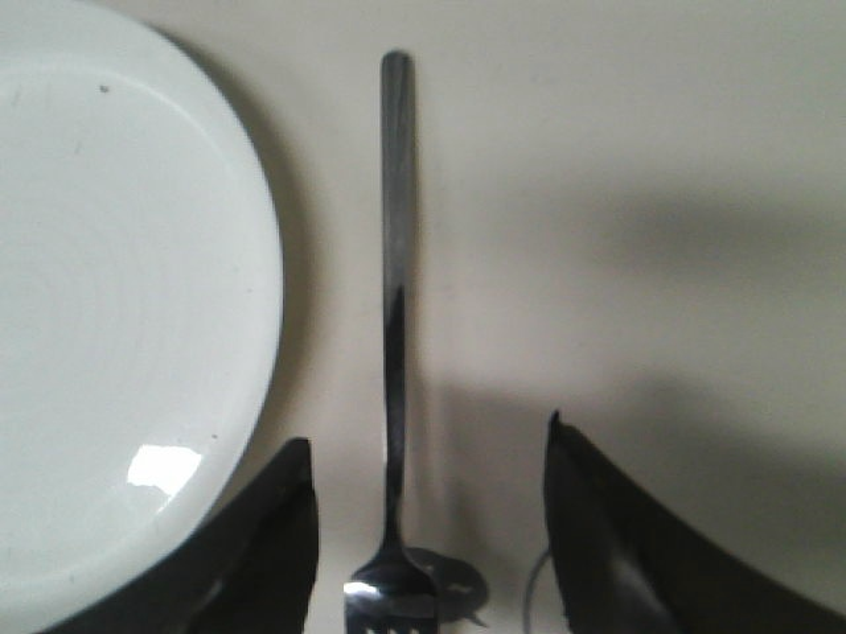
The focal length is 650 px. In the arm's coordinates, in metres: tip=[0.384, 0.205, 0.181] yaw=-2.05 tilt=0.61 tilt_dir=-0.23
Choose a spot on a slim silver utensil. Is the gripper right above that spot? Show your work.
Slim silver utensil: at (389, 595)
Spot straight below the gripper: (472, 470)
Error right in the image ≈ -0.022 m
Error up in the image ≈ -0.031 m
Image right, in the arm's axes = (cos(yaw), sin(yaw)) = (cos(-2.05), sin(-2.05)) = (-0.461, -0.887)
Image up, in the arm's axes = (-sin(yaw), cos(yaw)) = (0.887, -0.461)
Move = error right × image right + error up × image up = -0.022 × (-0.461, -0.887) + (-0.031) × (0.887, -0.461) = (-0.017, 0.034) m
Target = tip + move = (0.384, 0.205) + (-0.017, 0.034) = (0.367, 0.239) m
Distance to move = √((-0.017)² + 0.034²) = 0.038 m
Lined up (within 0.02 m)? 0.038 ≥ 0.02, so no
